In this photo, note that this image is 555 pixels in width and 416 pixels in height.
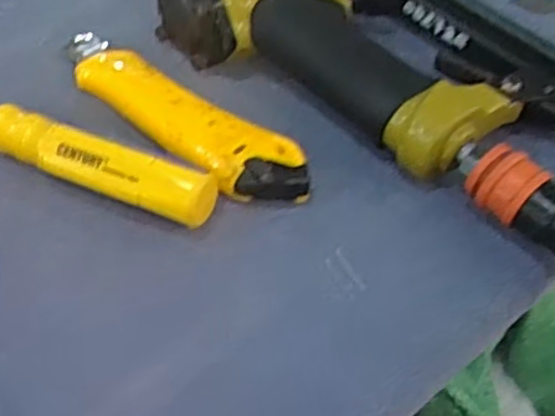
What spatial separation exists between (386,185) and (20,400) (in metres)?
0.183

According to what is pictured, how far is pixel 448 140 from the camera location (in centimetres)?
34.1

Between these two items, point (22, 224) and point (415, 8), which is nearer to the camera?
point (22, 224)

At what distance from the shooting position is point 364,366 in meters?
0.304

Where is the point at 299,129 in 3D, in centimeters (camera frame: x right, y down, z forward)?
(1.1, -3.8, 37.9)

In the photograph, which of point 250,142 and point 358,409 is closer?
point 358,409

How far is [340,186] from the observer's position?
354mm

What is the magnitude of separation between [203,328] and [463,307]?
0.108 m

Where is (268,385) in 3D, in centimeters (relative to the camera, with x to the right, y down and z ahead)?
(-0.3, 6.9, 29.8)

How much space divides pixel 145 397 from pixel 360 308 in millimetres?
95

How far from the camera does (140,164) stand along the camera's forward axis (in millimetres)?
328

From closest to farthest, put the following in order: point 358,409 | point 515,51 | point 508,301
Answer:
1. point 358,409
2. point 508,301
3. point 515,51

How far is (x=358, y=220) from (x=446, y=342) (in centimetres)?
6.7

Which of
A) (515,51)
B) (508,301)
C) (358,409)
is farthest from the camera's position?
(515,51)

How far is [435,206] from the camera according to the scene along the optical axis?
34.9cm

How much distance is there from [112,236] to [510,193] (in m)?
0.171

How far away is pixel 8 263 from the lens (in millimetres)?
326

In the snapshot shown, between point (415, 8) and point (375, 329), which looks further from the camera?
point (415, 8)

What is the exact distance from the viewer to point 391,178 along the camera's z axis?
14.08 inches

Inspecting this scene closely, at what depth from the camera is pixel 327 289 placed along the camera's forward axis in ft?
1.064

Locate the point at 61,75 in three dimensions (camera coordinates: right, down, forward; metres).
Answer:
(-0.113, -0.070, 0.401)

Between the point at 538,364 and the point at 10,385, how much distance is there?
0.373 m

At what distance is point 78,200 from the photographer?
34.7cm
